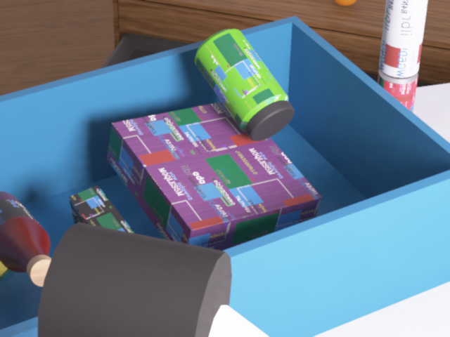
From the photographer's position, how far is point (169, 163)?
1.432 m

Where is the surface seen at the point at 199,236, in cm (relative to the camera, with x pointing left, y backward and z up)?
(2.9, -136.0, -7.9)

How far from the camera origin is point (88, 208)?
141.1 centimetres

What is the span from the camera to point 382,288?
1.399 metres

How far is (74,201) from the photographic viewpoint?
142.2 cm

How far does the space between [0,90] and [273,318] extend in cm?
199.5

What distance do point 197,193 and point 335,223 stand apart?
0.620 feet

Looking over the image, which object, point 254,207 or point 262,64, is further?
point 262,64

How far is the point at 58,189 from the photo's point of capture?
1581 mm

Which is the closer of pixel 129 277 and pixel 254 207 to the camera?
pixel 129 277

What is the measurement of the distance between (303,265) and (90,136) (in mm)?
398

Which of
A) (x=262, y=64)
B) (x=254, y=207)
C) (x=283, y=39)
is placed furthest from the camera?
(x=283, y=39)

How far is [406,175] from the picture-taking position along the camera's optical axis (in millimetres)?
1485

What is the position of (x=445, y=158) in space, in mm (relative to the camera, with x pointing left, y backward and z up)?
(-260, -1399, 12)

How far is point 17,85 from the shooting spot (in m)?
3.195

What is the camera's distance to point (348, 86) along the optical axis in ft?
5.075

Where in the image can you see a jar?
(244, 84)

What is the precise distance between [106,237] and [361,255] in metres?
0.570
